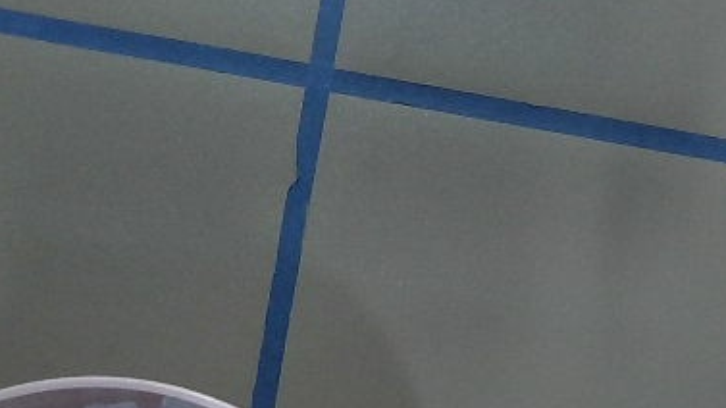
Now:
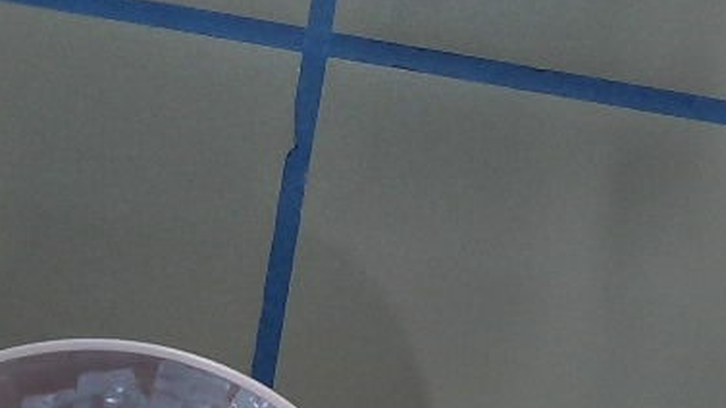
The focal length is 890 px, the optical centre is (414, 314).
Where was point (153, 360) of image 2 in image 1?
[155, 396]
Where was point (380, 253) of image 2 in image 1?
[379, 285]
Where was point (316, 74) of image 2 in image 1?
[318, 109]
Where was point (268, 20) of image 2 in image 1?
[271, 56]
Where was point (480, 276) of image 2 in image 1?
[478, 308]
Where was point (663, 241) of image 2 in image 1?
[658, 275]
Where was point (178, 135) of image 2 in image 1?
[181, 168]
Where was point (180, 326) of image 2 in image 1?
[181, 356]
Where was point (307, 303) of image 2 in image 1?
[307, 334]
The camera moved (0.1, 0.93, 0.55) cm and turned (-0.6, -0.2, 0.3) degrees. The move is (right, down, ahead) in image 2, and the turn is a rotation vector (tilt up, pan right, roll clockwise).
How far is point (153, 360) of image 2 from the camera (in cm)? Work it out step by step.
Match in image 1: (155, 396)
Lens distortion: small
Without the rotation = (155, 396) rotated by (0.6, 0.2, -0.3) degrees = (159, 388)
Disparity in y = 388 - 360 = 28 px
Pixels from centre = 388 - 314 = 74 px
Depth = (focal length * move down - pixels from centre * move ahead) / disparity = (890 * 0.93 - 74 * 0.55) / 28 = (827.7 - 40.7) / 28 = 787 / 28 = 28.1 cm
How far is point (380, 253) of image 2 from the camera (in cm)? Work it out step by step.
Match in image 1: (379, 285)
Lens distortion: small
Without the rotation = (379, 285) rotated by (0.6, 0.2, -0.3) degrees = (382, 276)
Disparity in y = 276 - 253 = 23 px
Pixels from centre = 276 - 314 = -38 px
Depth = (focal length * move down - pixels from centre * move ahead) / disparity = (890 * 0.93 - (-38) * 0.55) / 23 = (827.7 - (-20.9)) / 23 = 848.6 / 23 = 36.9 cm
